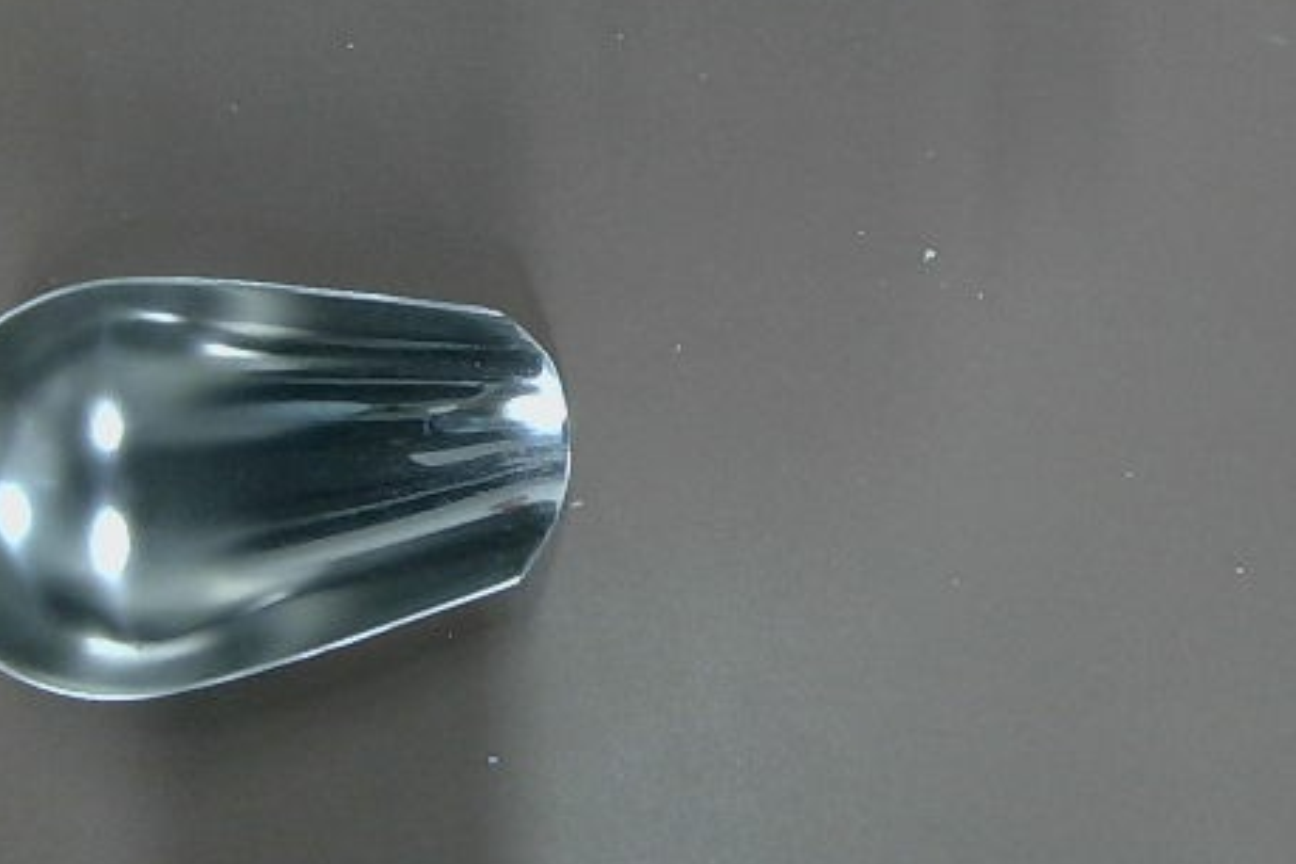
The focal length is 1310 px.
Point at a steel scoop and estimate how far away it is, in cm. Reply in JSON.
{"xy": [173, 484], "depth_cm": 31.6}
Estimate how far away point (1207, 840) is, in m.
0.357
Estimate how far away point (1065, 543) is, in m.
0.353
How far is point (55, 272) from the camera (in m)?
0.337
